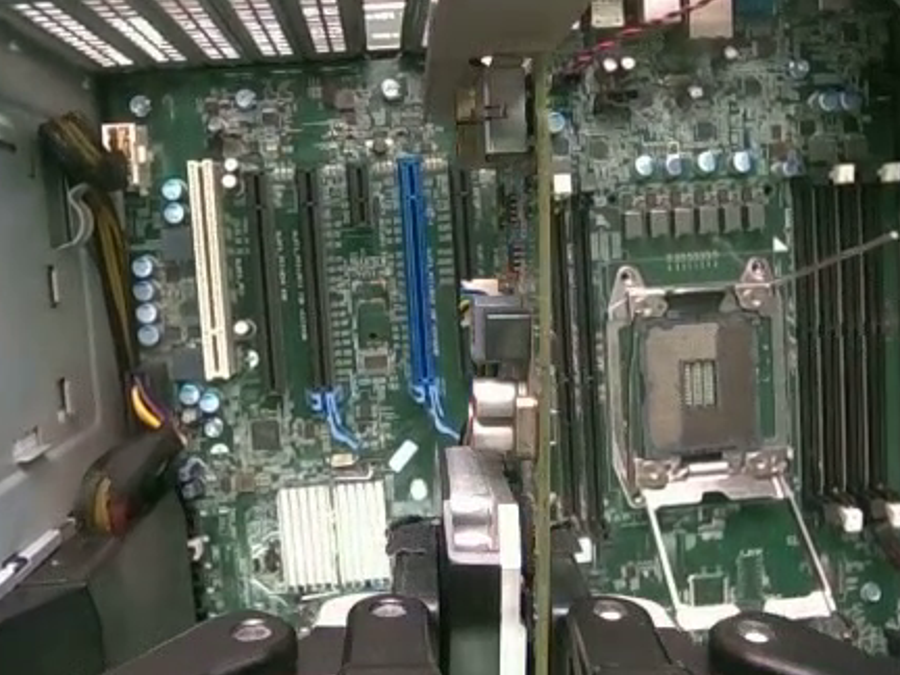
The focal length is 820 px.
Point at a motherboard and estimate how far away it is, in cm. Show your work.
Position in the image: (313, 228)
Edge pixels: (139, 327), (897, 316)
Size in the image = √((897 − 139)² + (327 − 316)²) = 758 px
Physical size ≈ 31.8 cm
Depth = focal length × physical size ÷ size in the image = 820 × 31.8 ÷ 758 = 34.4 cm
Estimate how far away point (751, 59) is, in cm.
34.0
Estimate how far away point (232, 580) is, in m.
0.340
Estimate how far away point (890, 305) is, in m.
0.350
